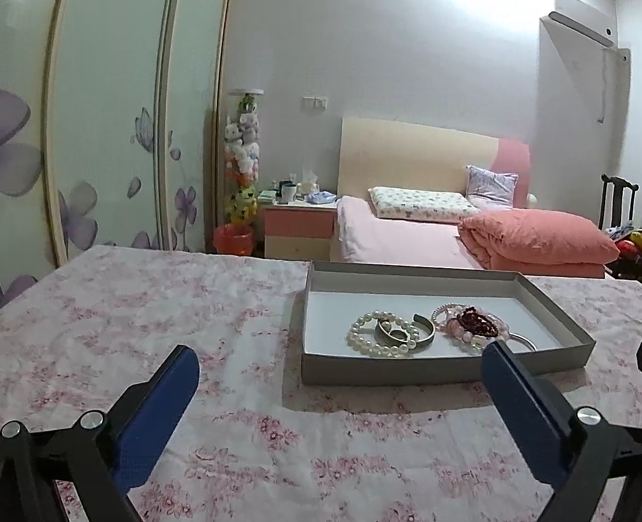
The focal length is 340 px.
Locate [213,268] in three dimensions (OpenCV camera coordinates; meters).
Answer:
(-0.163, 0.012, 0.496)

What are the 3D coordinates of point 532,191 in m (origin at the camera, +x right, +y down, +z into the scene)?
(1.705, -0.556, 2.331)

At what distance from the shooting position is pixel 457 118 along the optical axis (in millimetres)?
2160

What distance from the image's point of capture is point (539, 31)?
1846mm

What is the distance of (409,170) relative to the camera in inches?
88.05

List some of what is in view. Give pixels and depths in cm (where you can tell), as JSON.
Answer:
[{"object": "silver cuff bangle", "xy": [427, 329]}, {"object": "shallow grey box", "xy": [430, 369], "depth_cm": 27.7}, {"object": "white pearl bracelet", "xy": [362, 338]}, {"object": "thin silver bangle", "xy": [526, 341]}, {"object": "dark red bead bracelet", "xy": [477, 322]}]

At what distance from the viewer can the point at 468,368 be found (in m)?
0.28

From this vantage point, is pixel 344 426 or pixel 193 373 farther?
pixel 344 426

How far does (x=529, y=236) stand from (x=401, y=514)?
1.33 m

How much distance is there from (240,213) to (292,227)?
371 millimetres

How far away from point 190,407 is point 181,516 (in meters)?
0.10

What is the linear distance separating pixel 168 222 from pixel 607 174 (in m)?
3.54

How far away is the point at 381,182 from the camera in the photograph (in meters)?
2.27

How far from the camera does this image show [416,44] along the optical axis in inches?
77.68

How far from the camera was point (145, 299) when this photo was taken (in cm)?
39.4

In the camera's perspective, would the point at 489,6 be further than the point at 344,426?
Yes

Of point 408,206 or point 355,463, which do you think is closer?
point 355,463

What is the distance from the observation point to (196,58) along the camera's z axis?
63.24 inches
